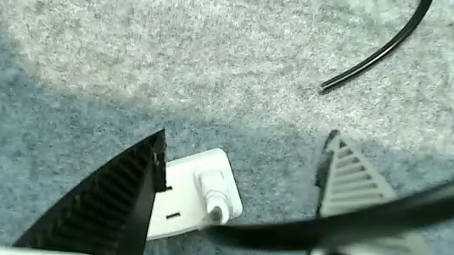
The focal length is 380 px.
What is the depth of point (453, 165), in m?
0.191
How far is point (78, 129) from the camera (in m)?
0.180
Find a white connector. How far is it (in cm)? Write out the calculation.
Location: (193, 195)
Edges: (176, 159), (196, 229)
Apparent span = sqrt((196 - 176)^2 + (229 - 159)^2) = 73 px
Real span ≈ 3.4 cm
Distance = focal length * real span / apparent span = 380 * 3.4 / 73 = 17.7 cm
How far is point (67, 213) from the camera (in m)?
0.089
